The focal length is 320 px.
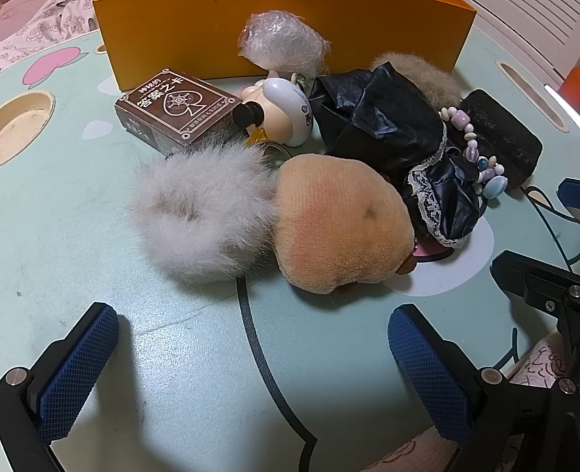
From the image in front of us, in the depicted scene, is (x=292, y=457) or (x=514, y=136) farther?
(x=514, y=136)

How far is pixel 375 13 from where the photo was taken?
150mm

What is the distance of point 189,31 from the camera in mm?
143

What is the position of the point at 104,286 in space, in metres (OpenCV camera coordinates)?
(-0.074, 0.021, 0.112)

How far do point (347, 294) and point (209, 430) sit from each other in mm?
72

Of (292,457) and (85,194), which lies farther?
(85,194)

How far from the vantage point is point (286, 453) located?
0.302ft

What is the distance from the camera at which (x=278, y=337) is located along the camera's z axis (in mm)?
112

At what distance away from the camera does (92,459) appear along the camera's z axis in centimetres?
7.9

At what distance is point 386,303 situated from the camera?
12.3cm

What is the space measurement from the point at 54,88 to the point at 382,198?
0.232 metres

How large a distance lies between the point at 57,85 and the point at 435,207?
0.253 metres

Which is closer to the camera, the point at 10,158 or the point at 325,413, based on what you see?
the point at 325,413

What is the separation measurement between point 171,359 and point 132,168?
93mm

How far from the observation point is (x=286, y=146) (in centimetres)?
14.3

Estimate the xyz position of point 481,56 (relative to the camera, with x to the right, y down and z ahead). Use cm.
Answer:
(20.6, -17.8, 25.3)

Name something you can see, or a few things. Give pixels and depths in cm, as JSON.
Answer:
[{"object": "tan plush toy", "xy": [336, 226], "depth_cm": 10.1}, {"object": "seemingly empty orange cardboard box", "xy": [184, 26], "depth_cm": 14.0}]

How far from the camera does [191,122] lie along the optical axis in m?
0.132
